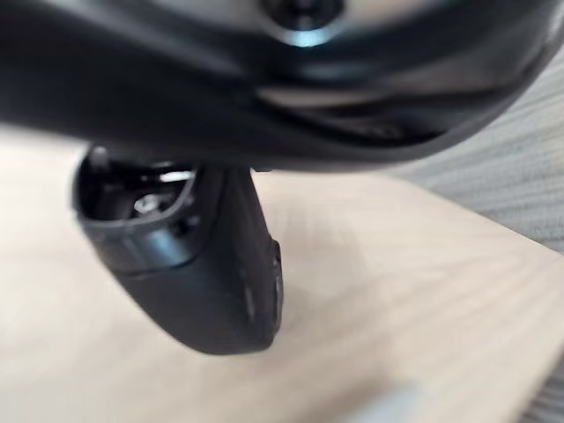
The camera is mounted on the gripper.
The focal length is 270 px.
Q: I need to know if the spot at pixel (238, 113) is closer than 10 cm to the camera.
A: yes
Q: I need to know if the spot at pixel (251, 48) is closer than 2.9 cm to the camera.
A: no
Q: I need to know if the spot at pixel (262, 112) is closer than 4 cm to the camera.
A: no
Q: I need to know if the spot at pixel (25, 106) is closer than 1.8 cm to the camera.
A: no
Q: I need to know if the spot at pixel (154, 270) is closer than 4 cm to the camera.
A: no
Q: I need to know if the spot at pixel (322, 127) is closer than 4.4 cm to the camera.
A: no
